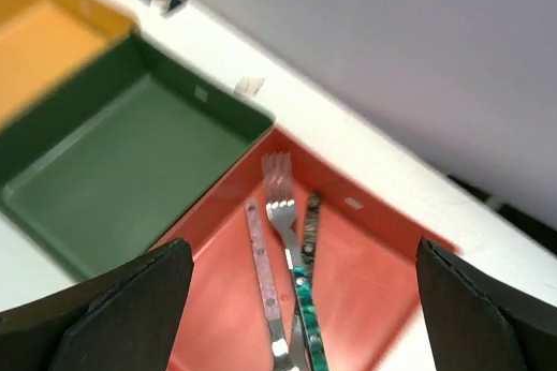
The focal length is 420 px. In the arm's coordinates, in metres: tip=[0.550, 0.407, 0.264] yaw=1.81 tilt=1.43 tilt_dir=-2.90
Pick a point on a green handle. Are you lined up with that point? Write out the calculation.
Green handle: at (303, 284)
Spot straight below the gripper: (300, 358)
Offset right in the picture ~ 0.000 m
Offset up in the picture ~ 0.059 m
Picture right, in the arm's axes = (cos(yaw), sin(yaw)) = (cos(1.81), sin(1.81)) = (-0.237, 0.972)
Picture up, in the arm's axes = (-sin(yaw), cos(yaw)) = (-0.972, -0.237)
Move = offset right * picture right + offset up * picture up = 0.000 * (-0.237, 0.972) + 0.059 * (-0.972, -0.237) = (-0.057, -0.014) m
Target = tip + move = (0.550, 0.407) + (-0.057, -0.014) = (0.493, 0.393) m
Length of the move = sqrt((-0.057)**2 + (-0.014)**2) = 0.059 m
Lined up (within 0.02 m)? 0.059 >= 0.02, so no
